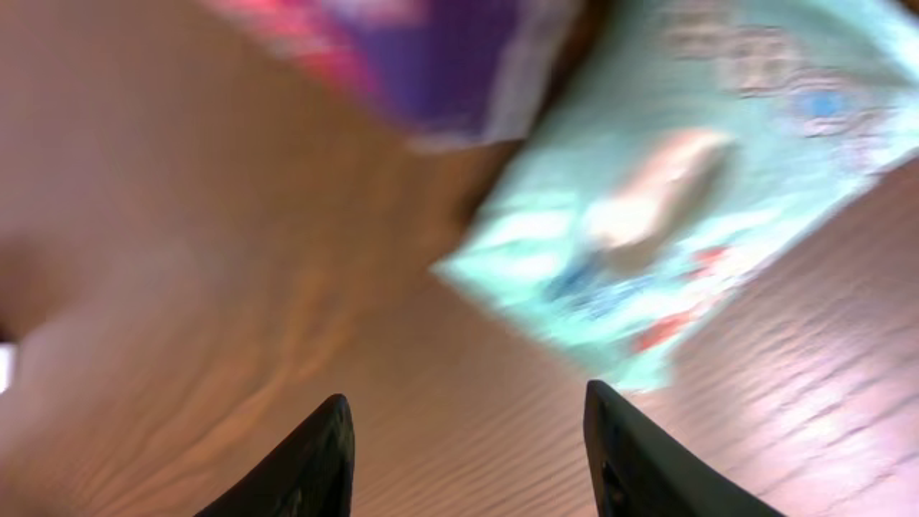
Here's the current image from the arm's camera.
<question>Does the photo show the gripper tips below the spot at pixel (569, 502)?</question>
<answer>no</answer>
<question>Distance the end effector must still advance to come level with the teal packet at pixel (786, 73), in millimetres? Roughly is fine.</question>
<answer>56</answer>
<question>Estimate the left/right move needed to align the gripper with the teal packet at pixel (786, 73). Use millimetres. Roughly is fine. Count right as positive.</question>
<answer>85</answer>
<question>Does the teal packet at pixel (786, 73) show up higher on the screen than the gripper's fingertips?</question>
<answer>yes</answer>
